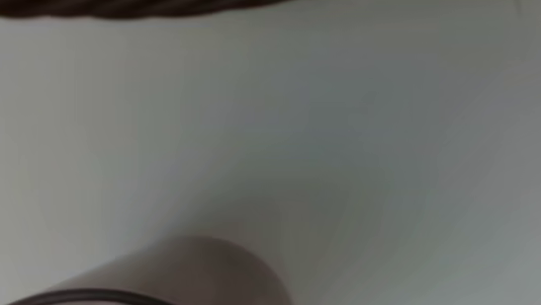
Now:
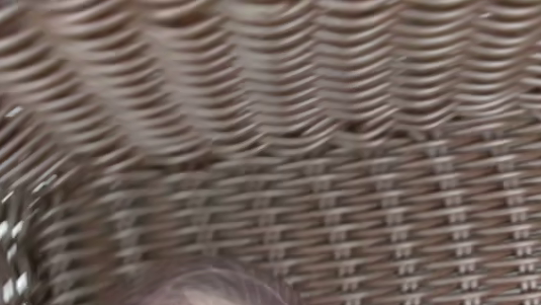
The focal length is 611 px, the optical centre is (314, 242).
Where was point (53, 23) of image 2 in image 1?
out of view
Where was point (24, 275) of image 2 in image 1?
out of view
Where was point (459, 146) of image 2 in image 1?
out of view
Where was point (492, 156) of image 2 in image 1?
out of view
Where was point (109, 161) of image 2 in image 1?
out of view
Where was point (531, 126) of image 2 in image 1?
out of view
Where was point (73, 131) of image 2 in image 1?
out of view
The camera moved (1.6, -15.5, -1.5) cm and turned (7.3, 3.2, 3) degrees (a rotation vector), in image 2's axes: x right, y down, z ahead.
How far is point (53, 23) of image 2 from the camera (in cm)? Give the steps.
Match in image 1: out of view, so can't triangulate
Depth by eye ~ 13.6 cm
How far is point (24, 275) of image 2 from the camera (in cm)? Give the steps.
Match in image 1: out of view, so can't triangulate
Depth by eye ~ 19.3 cm
